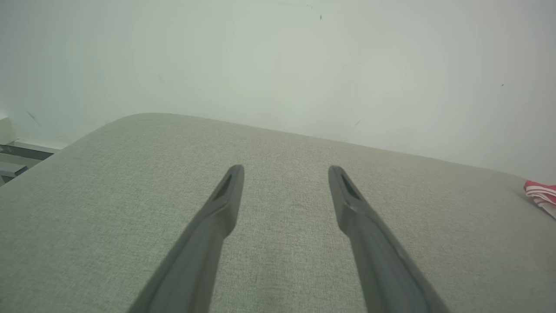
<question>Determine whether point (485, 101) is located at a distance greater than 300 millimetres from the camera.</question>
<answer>Yes.</answer>
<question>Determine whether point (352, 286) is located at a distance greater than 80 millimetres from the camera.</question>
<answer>Yes.</answer>
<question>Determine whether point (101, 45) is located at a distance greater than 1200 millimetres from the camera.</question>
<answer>No.</answer>
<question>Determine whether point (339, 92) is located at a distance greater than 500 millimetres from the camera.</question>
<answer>Yes.</answer>
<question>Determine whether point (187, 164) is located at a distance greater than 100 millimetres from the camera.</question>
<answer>Yes.</answer>
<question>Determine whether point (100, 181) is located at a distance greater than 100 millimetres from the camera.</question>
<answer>Yes.</answer>
